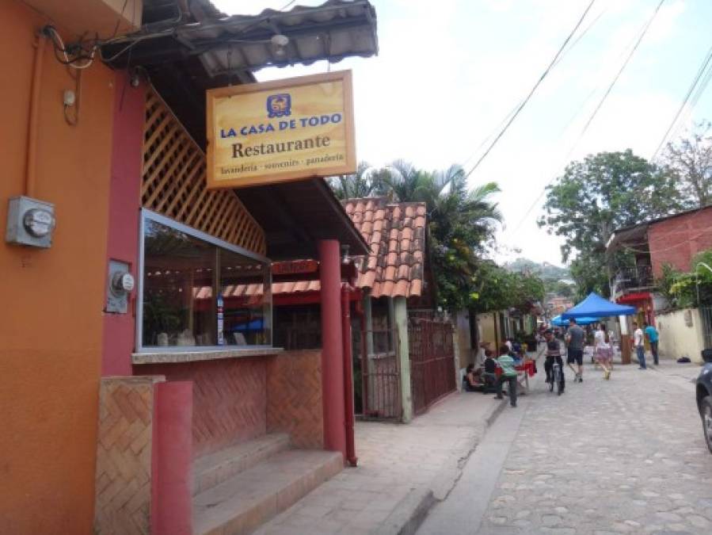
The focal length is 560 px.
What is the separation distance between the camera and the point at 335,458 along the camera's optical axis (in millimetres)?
6559

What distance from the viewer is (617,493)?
5.73 metres

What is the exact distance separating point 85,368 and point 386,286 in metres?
6.92

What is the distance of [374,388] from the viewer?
34.6 ft

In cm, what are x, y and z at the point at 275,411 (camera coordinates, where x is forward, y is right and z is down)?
(707, -101, 181)

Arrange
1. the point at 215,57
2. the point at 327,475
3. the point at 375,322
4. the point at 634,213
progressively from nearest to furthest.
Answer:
the point at 215,57
the point at 327,475
the point at 375,322
the point at 634,213

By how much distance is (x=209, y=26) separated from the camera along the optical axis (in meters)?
3.90

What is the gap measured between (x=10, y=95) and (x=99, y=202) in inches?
35.0

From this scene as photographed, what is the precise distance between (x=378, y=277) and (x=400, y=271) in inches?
16.5

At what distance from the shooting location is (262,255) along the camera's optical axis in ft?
24.1

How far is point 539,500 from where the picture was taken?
5645 mm

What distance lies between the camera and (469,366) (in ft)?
51.4

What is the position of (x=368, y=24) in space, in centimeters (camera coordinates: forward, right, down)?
(392, 9, -169)

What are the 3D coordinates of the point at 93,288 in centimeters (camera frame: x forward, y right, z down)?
(397, -184, 15)

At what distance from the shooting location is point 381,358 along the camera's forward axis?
10672mm

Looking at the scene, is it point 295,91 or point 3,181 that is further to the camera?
point 295,91

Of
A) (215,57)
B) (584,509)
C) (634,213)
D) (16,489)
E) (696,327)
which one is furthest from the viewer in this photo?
(634,213)

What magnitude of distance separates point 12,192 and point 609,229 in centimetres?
4156

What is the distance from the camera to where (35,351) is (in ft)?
11.3

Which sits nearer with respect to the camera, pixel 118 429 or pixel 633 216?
pixel 118 429

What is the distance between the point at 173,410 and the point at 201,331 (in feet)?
7.20

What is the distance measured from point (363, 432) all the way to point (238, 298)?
154 inches

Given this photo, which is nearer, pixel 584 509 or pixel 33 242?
pixel 33 242
